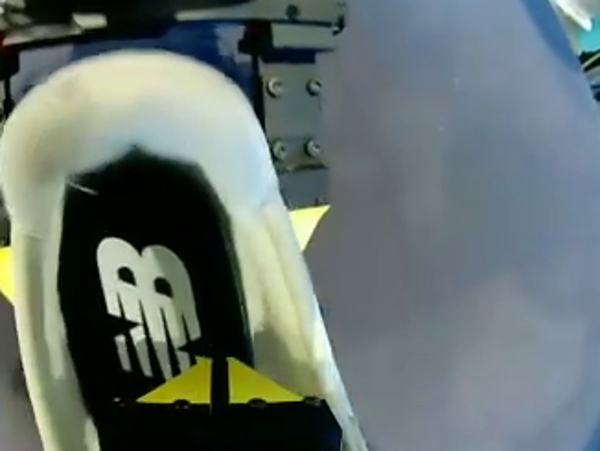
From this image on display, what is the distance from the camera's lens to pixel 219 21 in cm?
9.3

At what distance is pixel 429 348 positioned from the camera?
19.8cm

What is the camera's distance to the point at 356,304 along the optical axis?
185 millimetres

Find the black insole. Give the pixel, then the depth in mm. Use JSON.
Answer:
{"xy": [153, 293], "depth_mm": 119}

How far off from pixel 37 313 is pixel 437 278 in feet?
0.612

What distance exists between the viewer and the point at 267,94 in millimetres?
113

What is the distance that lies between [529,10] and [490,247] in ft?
0.745

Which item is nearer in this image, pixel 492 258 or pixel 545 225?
pixel 492 258

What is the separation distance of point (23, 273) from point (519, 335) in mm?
267

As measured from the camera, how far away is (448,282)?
0.670ft

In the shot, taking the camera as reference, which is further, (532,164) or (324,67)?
(532,164)

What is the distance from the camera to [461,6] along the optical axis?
0.233m

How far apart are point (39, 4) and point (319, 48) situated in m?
0.083

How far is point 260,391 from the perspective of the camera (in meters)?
0.092

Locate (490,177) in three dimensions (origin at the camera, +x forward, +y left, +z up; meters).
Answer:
(0.221, -0.120, 0.028)

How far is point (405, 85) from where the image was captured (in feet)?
0.677

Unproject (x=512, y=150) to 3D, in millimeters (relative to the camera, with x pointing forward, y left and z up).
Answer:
(232, -146, 48)

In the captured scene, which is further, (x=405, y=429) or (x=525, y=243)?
(x=525, y=243)
